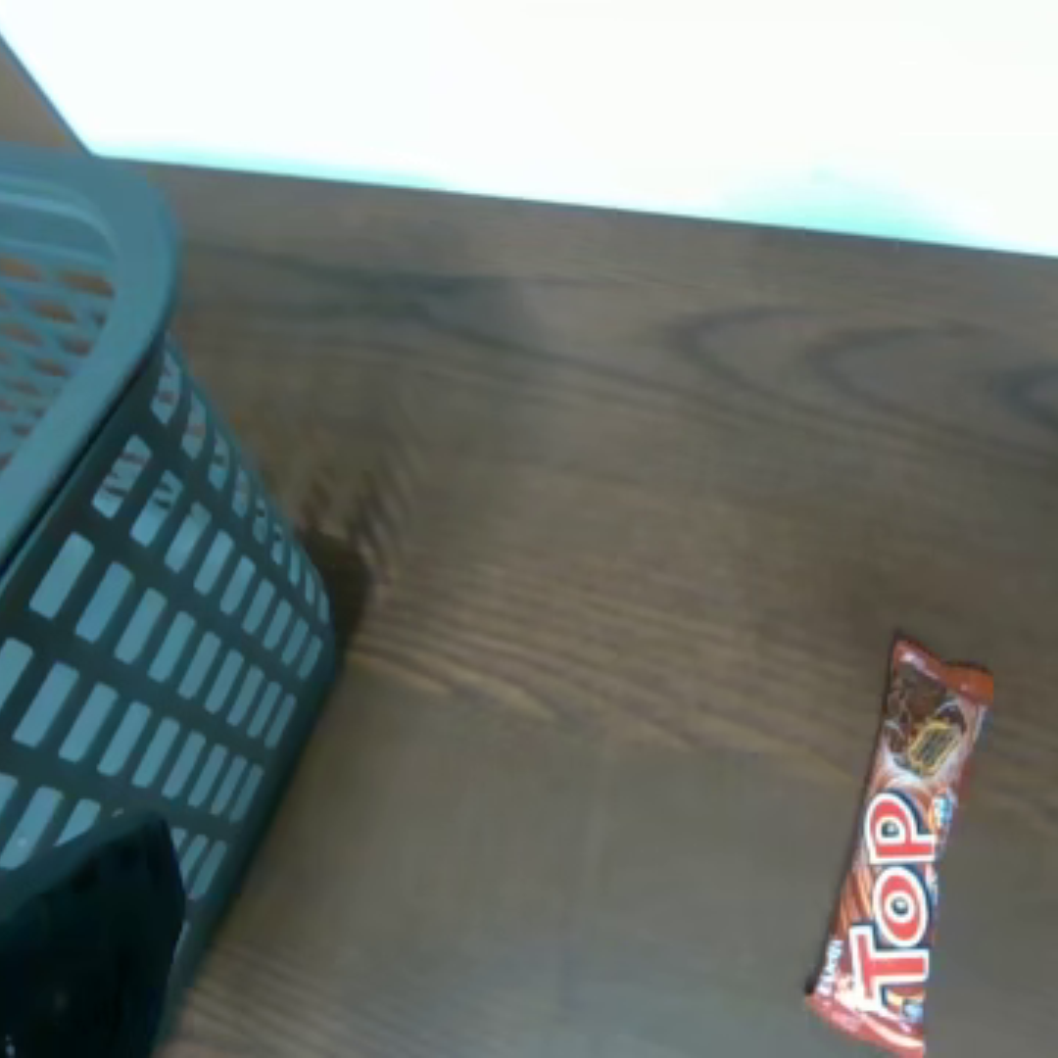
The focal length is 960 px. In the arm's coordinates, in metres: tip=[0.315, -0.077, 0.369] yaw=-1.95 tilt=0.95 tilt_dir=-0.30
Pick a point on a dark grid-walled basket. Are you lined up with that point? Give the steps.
Dark grid-walled basket: pixel (7, 606)
Spot straight below the gripper: (700, 1000)
Offset right in the picture ~ -0.183 m
Offset up in the picture ~ 0.087 m
Picture right, in the arm's axes = (cos(yaw), sin(yaw)) = (cos(-1.95), sin(-1.95)) = (-0.370, -0.929)
Picture up, in the arm's axes = (-sin(yaw), cos(yaw)) = (0.929, -0.370)
Move = offset right * picture right + offset up * picture up = -0.183 * (-0.370, -0.929) + 0.087 * (0.929, -0.370) = (0.149, 0.138) m
Target = tip + move = (0.315, -0.077) + (0.149, 0.138) = (0.464, 0.061) m
Distance to move = sqrt(0.149**2 + 0.138**2) = 0.203 m
Lined up (within 0.02 m)? 0.203 >= 0.02, so no
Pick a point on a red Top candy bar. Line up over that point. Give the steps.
Red Top candy bar: pixel (874, 968)
Spot straight below the gripper: (700, 1000)
Offset right in the picture ~ 0.076 m
Offset up in the picture ~ 0.013 m
Picture right, in the arm's axes = (cos(yaw), sin(yaw)) = (cos(-1.95), sin(-1.95)) = (-0.370, -0.929)
Picture up, in the arm's axes = (-sin(yaw), cos(yaw)) = (0.929, -0.370)
Move = offset right * picture right + offset up * picture up = 0.076 * (-0.370, -0.929) + 0.013 * (0.929, -0.370) = (-0.016, -0.075) m
Target = tip + move = (0.315, -0.077) + (-0.016, -0.075) = (0.299, -0.152) m
Distance to move = sqrt((-0.016)**2 + (-0.075)**2) = 0.077 m
Already lined up (within 0.02 m)? 0.077 >= 0.02, so no
